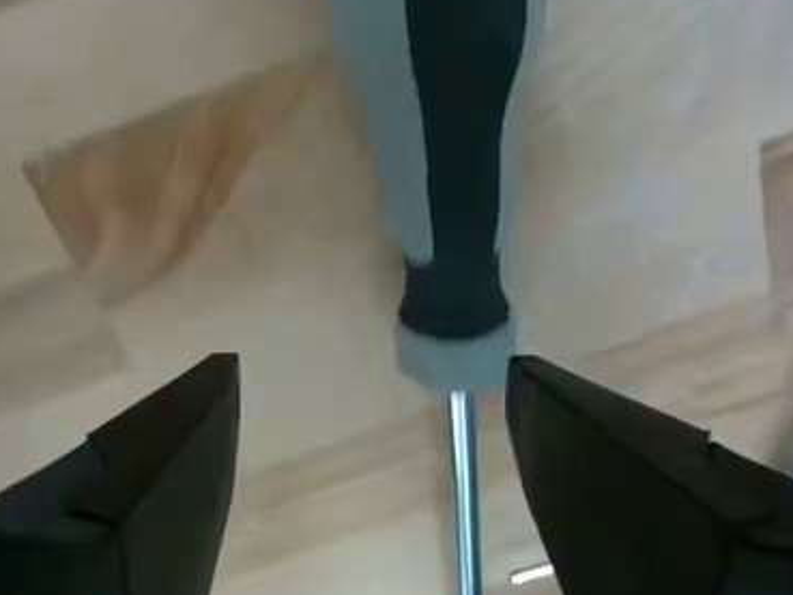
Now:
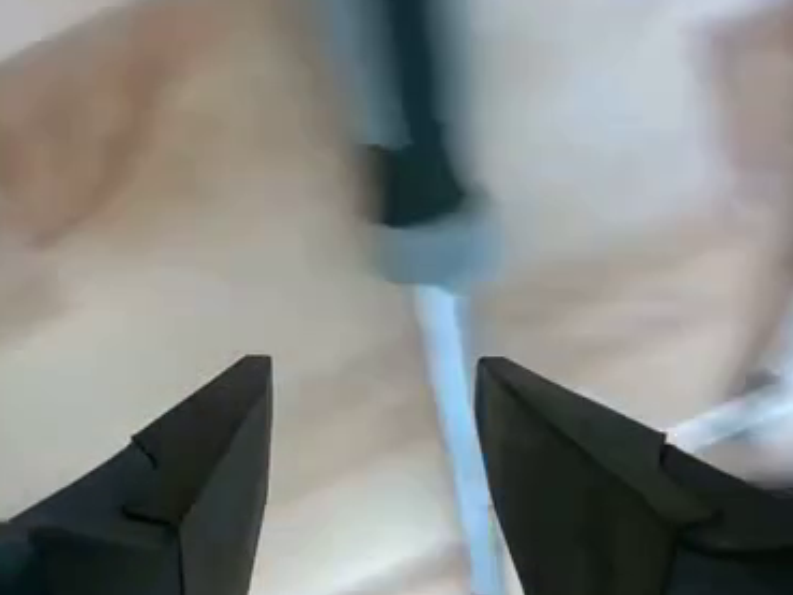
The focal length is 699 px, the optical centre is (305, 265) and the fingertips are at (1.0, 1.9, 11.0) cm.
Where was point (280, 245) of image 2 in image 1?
[324, 322]
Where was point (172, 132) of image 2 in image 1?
[238, 207]
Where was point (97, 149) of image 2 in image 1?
[168, 221]
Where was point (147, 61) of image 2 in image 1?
[220, 144]
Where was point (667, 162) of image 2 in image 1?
[716, 262]
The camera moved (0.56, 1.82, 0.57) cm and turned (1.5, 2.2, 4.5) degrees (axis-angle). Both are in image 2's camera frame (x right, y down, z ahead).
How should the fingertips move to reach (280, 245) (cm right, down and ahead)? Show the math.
Match in image 1: (324, 322)
Lens distortion: small
Corrected for the turn = (324, 322) rotated by (-1.5, -2.2, -4.5) degrees = (302, 340)
Shift in y = 340 − 245 = 95 px
Pixels from centre = 340 − 265 = 75 px
Depth = (focal length × move down − pixels from centre × move ahead) / shift = (699 × 1.82 − 75 × 0.57) / 95 = (1272.18 − 42.75) / 95 = 1229.43 / 95 = 12.9 cm
Right of the camera = (x − centre x) × depth / focal length = (280 − 305) × 12.9 / 699 = -0.5 cm
Down from the camera = (y − centre y) × depth / focal length = (245 − 265) × 12.9 / 699 = -0.4 cm
From the fingertips = (right, down, depth) − fingertips = (-0.5, -0.4, 12.9) − (1.0, 1.9, 11.0) = (-1.5, -2.3, 1.9) cm
Would the fingertips close on that exact spot? no
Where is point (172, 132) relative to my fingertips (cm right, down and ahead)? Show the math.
Match in image 1: (238, 207)
Lens distortion: small
Corrected for the turn = (238, 207) rotated by (-1.5, -2.2, -4.5) degrees = (207, 232)
Shift in y = 232 − 132 = 100 px
Pixels from centre = 232 − 265 = -33 px
Depth = (focal length × move down − pixels from centre × move ahead) / shift = (699 × 1.82 − (-33) × 0.57) / 100 = (1272.18 − (-18.81)) / 100 = 1290.99 / 100 = 12.9 cm
Right of the camera = (x − centre x) × depth / focal length = (172 − 305) × 12.9 / 699 = -2.5 cm
Down from the camera = (y − centre y) × depth / focal length = (132 − 265) × 12.9 / 699 = -2.5 cm
From the fingertips = (right, down, depth) − fingertips = (-2.5, -2.5, 12.9) − (1.0, 1.9, 11.0) = (-3.5, -4.4, 1.9) cm
Would the fingertips close on that exact spot? no
